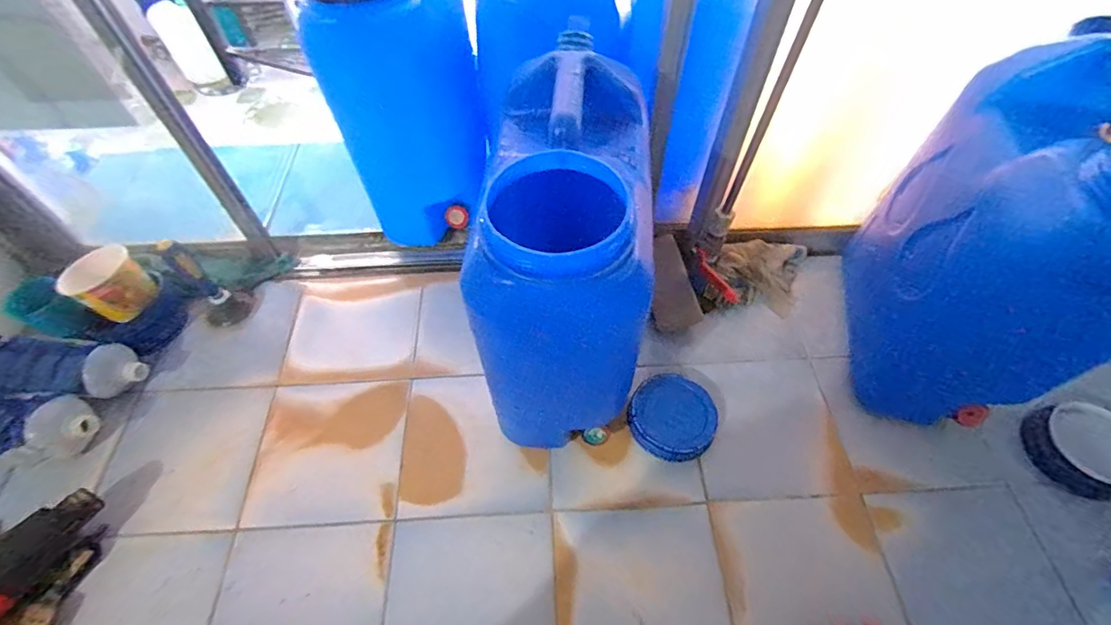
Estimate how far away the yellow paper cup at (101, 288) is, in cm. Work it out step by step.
Edge pixels: (80, 257), (138, 316)
Real span: about 12.5 cm
Span in pixels = sqrt((138 - 80)^2 + (316 - 257)^2) = 83 px
Focal length: about 500 px
Depth = focal length * real span / span in pixels = 500 * 12.5 / 83 = 75.3 cm
